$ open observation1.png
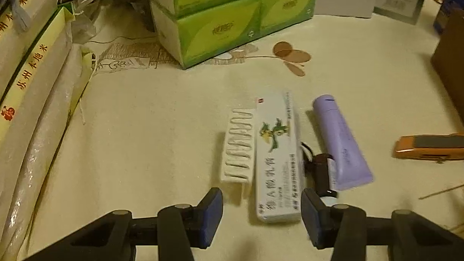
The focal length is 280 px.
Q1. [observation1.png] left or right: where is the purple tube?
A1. Right

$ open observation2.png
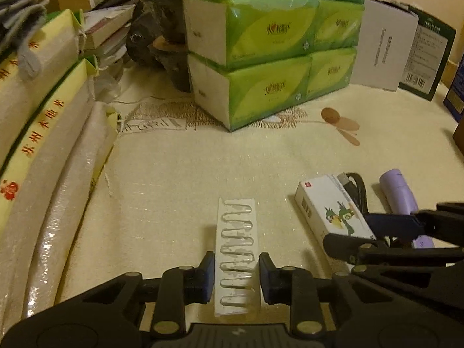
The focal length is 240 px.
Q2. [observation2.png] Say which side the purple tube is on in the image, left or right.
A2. Right

